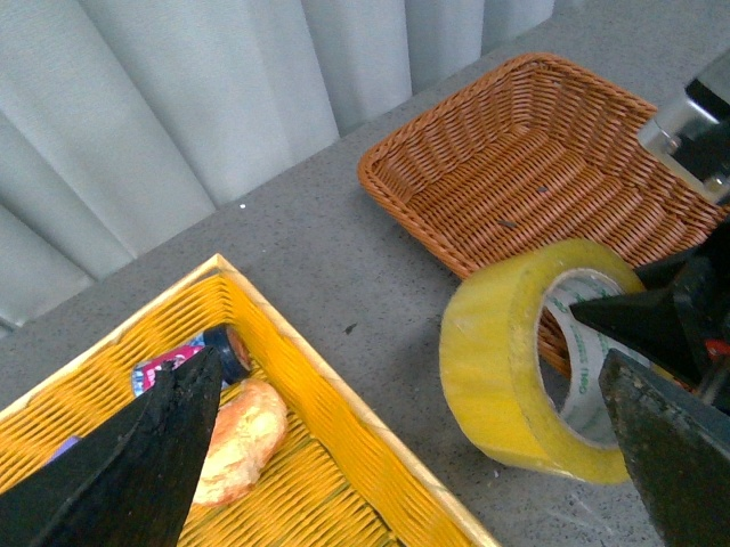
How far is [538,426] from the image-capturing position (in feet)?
0.626

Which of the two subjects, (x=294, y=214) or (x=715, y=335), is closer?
(x=715, y=335)

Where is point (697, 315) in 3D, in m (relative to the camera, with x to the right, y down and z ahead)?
(0.136, 0.014, 0.184)

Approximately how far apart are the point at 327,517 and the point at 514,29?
60.9 cm

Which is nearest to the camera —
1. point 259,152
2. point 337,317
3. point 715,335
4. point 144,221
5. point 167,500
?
point 167,500

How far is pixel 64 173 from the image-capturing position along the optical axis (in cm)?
36.1

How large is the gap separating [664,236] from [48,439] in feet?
1.715

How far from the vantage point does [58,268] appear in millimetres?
426

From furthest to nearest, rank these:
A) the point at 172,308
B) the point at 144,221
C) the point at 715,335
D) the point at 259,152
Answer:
the point at 259,152, the point at 144,221, the point at 172,308, the point at 715,335

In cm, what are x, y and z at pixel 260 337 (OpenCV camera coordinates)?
(-8.0, 4.4, 35.2)

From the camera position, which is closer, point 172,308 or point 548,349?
point 548,349

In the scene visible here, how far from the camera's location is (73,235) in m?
0.421

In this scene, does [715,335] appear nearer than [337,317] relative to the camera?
Yes

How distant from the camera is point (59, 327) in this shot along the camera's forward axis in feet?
1.424

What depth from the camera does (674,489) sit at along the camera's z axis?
7.9 cm

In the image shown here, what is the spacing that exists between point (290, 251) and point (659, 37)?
51.1cm

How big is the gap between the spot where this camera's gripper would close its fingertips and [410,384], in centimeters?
26.1

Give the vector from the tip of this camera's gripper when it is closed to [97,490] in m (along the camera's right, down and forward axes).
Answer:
(-0.046, 0.010, -0.041)

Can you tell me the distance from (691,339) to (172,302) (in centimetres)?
33.5

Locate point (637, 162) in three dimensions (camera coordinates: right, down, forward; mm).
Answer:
(248, -107, 410)

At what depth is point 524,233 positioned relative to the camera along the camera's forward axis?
15.99 inches

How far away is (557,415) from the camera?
195 mm

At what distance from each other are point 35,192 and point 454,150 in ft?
1.239

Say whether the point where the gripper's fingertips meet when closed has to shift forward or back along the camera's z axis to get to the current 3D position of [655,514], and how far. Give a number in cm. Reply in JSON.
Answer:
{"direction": "back", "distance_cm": 1.8}

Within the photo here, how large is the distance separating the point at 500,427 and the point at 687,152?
5.36 inches

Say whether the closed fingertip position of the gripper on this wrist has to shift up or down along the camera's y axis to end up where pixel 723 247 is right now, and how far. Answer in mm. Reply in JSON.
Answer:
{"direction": "up", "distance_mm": 33}

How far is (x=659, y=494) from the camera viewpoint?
0.271ft
